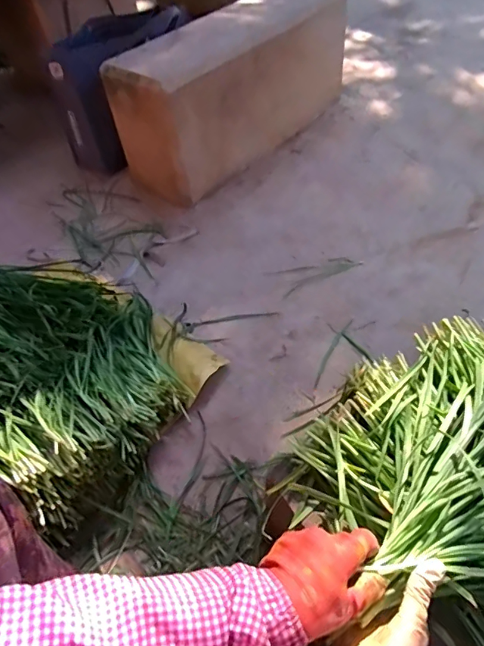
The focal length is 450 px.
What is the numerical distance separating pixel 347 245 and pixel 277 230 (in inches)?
7.17

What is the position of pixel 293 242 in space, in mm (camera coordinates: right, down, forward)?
(127, -197, 1108)

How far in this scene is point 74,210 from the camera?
1256mm

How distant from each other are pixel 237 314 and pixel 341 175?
54.5 cm

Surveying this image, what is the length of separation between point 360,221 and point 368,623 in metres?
0.916

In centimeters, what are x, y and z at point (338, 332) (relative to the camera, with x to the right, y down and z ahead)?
(20.5, 2.0, 94.6)

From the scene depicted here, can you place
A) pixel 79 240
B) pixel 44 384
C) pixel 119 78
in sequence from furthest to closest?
pixel 79 240 > pixel 119 78 > pixel 44 384

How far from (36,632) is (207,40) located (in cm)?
121.1

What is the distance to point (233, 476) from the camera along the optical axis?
76.1 centimetres

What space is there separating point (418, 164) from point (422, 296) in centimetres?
49.1

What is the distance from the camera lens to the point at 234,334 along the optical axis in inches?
37.69

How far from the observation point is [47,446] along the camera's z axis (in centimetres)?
67.4

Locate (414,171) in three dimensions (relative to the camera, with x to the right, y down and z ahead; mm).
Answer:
(484, -425, 1247)

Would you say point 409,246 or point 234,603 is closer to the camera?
point 234,603

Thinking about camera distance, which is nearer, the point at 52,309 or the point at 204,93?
the point at 52,309

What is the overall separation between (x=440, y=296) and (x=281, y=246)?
0.385 metres

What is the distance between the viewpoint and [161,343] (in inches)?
37.22

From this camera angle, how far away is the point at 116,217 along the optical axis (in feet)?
4.016

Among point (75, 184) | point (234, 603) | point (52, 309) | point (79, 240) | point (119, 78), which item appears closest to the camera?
point (234, 603)

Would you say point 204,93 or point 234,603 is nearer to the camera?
point 234,603

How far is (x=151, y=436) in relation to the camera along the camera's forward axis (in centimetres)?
77.7

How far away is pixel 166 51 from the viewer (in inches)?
43.35

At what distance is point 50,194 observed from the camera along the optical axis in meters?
1.265
